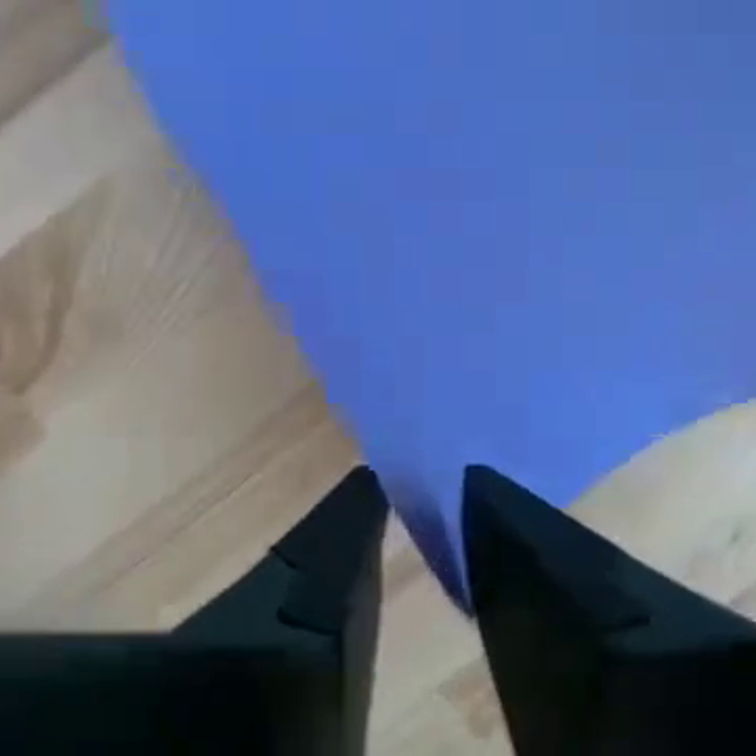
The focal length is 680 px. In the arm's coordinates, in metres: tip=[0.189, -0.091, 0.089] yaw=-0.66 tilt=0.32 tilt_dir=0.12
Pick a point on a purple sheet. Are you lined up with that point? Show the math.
Purple sheet: pixel (559, 192)
Spot straight below the gripper: (327, 410)
Error right in the picture ≈ 0.066 m
Error up in the picture ≈ 0.063 m
Picture right, in the arm's axes = (cos(yaw), sin(yaw)) = (cos(-0.66), sin(-0.66)) = (0.790, -0.613)
Picture up, in the arm's axes = (-sin(yaw), cos(yaw)) = (0.613, 0.790)
Move = error right × picture right + error up × picture up = 0.066 × (0.790, -0.613) + 0.063 × (0.613, 0.790) = (0.091, 0.009) m
Target = tip + move = (0.189, -0.091) + (0.091, 0.009) = (0.280, -0.082) m
Length of the move = √(0.091² + 0.009²) = 0.091 m
Lined up (within 0.02 m)? 0.091 ≥ 0.02, so no
